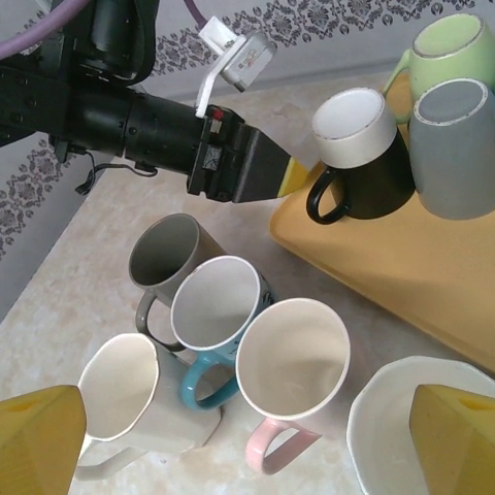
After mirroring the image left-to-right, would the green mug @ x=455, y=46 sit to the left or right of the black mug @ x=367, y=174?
left
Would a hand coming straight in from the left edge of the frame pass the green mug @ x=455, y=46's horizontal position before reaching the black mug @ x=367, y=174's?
no
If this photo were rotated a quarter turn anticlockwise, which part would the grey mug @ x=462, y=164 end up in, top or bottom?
top
